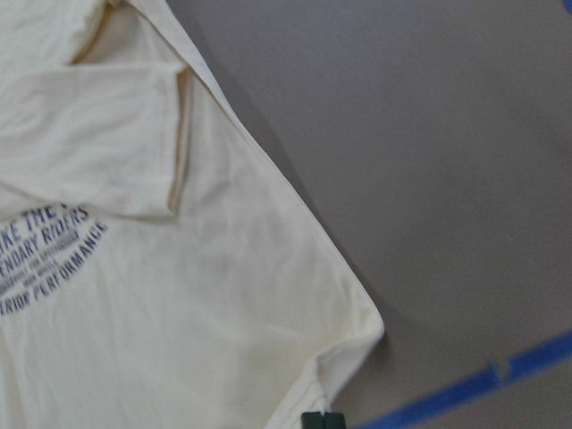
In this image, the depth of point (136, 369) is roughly 27.0 centimeters.
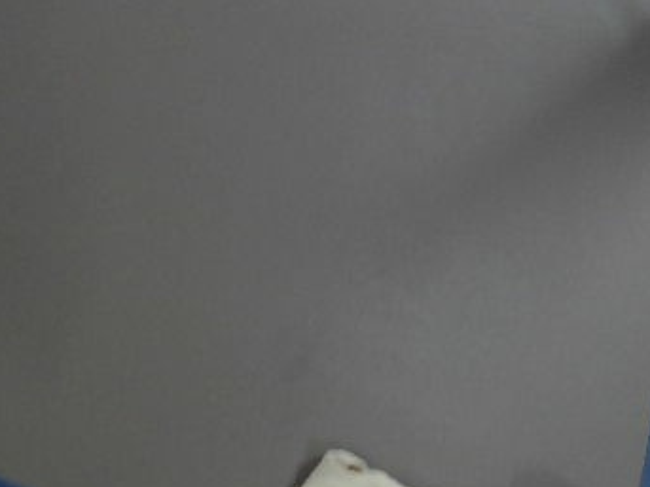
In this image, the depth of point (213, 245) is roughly 33.9 centimeters.
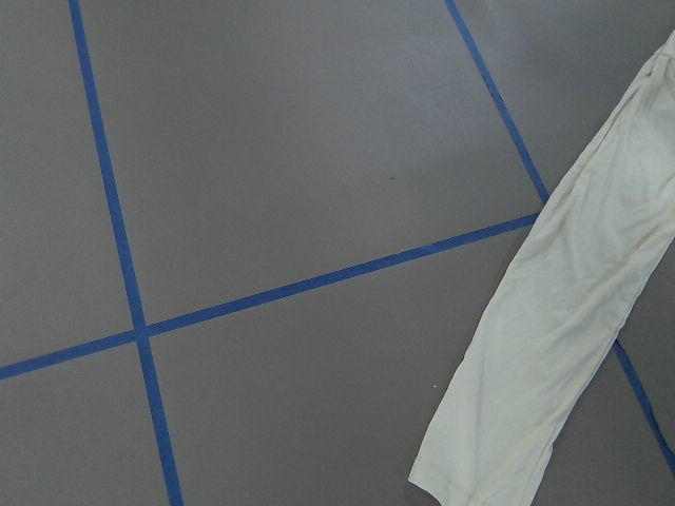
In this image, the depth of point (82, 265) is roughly 42.9 centimeters.
